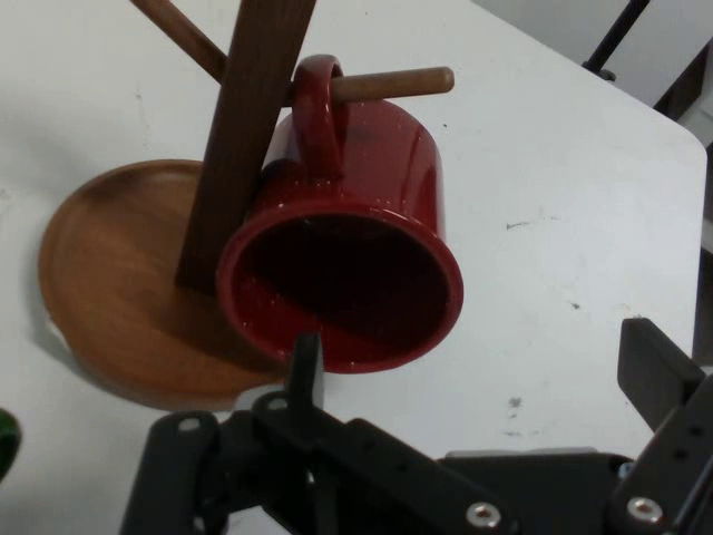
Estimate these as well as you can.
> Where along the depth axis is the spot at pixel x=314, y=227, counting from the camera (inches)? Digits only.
14.0
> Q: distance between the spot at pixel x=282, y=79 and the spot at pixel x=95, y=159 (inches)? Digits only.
7.4
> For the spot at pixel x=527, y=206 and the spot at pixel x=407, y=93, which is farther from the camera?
spot at pixel x=527, y=206
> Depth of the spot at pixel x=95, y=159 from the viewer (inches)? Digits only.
14.9
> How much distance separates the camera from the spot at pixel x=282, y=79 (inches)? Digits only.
9.2
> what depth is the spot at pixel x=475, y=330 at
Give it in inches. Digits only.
16.2
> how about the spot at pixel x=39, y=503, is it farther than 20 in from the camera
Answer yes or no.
no
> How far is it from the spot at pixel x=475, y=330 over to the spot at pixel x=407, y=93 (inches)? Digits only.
8.1
